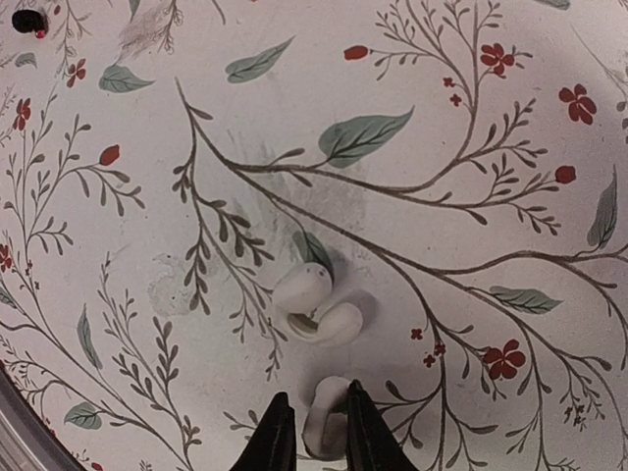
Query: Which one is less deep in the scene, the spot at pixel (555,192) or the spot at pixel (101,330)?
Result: spot at pixel (555,192)
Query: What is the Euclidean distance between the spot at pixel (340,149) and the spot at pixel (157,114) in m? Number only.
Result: 0.070
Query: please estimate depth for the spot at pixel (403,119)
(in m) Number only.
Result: 0.099
